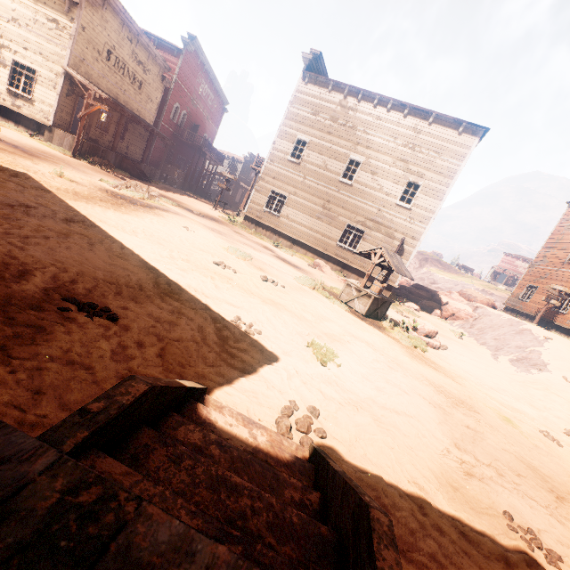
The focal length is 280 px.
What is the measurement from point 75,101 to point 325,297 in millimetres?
19071

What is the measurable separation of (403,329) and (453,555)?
341 inches

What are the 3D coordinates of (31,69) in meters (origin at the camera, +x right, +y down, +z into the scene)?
(-13.81, -11.72, 15.53)

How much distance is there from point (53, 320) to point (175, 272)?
2917 millimetres

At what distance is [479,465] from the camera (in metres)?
3.60

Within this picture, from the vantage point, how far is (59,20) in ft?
48.8

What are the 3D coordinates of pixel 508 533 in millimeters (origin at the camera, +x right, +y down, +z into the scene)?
(2118, 2346, 2695)

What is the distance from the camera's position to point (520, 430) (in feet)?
19.0

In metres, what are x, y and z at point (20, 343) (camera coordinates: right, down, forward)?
(-1.94, 0.43, 2.10)

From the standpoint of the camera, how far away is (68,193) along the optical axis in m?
7.39

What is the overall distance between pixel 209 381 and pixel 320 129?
2027 cm

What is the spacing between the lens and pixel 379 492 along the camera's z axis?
2445mm

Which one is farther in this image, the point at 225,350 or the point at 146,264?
the point at 146,264

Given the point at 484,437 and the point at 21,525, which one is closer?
the point at 21,525

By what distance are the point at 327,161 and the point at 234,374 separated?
746 inches

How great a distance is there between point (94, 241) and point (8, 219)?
112 cm

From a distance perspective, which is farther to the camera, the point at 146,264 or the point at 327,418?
the point at 146,264

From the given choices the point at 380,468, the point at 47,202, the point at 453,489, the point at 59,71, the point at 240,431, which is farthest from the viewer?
the point at 59,71

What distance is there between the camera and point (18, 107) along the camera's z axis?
15.8 meters

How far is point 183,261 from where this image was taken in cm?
626

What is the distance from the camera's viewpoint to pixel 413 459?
3070mm

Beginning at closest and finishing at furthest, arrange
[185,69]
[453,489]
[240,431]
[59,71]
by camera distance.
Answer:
[240,431], [453,489], [59,71], [185,69]

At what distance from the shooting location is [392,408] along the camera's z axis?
4.04 m
